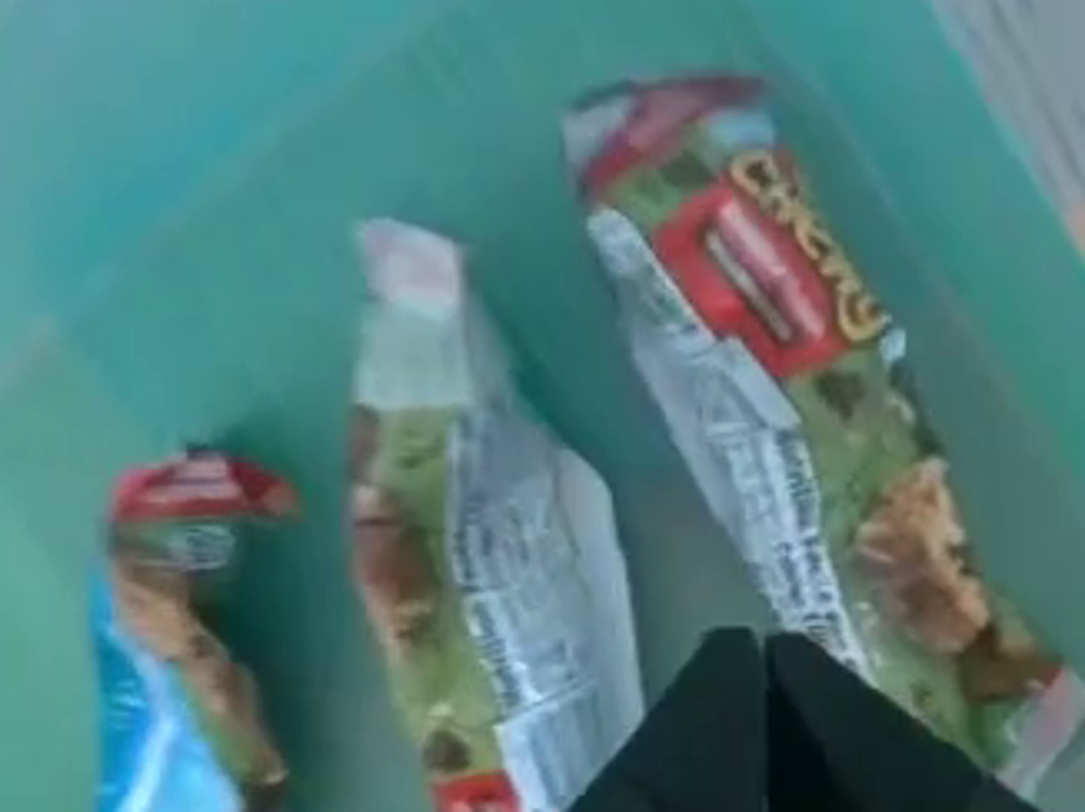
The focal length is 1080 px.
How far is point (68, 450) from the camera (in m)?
0.192
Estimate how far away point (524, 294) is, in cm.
17.2
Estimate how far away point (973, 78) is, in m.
0.154
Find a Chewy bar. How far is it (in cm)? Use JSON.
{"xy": [767, 337], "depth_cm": 15.3}
